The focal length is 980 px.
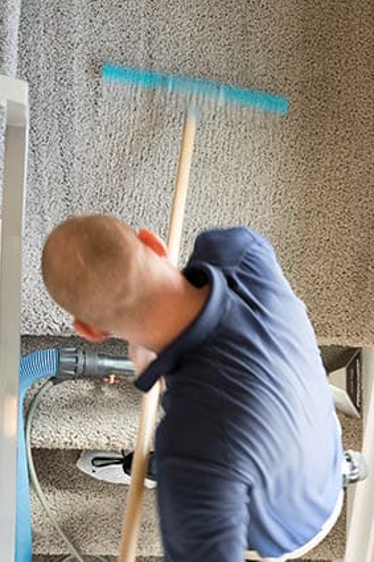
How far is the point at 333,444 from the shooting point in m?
1.38

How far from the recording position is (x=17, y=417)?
4.32 ft

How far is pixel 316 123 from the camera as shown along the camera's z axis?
1938mm

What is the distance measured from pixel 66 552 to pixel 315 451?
0.93 metres

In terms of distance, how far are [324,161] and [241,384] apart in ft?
2.82

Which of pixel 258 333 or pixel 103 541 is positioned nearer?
pixel 258 333

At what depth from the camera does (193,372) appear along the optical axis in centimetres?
119

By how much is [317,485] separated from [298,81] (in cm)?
91

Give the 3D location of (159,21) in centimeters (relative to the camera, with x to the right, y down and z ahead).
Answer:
(-5, -51, 193)

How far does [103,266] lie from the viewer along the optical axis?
1090mm

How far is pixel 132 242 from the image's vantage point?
3.64 feet

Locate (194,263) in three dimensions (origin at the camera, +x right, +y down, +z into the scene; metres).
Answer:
(0.01, -0.02, 1.24)

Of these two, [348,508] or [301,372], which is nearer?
[301,372]

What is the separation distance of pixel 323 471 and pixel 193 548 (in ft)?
0.87

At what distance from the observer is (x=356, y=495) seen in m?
2.04

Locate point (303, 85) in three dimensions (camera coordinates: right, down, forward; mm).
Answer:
(230, -387, 1942)

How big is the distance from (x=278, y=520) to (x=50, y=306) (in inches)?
26.3

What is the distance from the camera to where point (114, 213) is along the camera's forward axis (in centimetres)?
187

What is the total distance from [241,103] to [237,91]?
0.03 meters

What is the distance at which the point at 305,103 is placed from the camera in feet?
6.36

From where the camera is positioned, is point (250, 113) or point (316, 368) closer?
point (316, 368)
